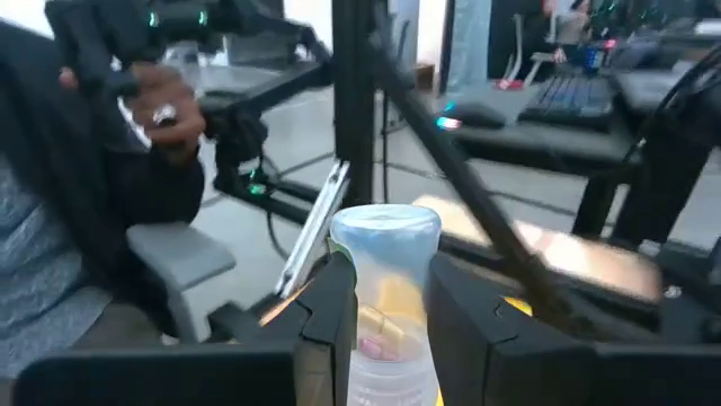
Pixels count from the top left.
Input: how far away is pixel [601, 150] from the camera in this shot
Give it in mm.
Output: about 584 mm
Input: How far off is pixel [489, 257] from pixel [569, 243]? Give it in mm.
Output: about 131 mm
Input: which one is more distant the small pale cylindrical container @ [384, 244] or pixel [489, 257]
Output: pixel [489, 257]
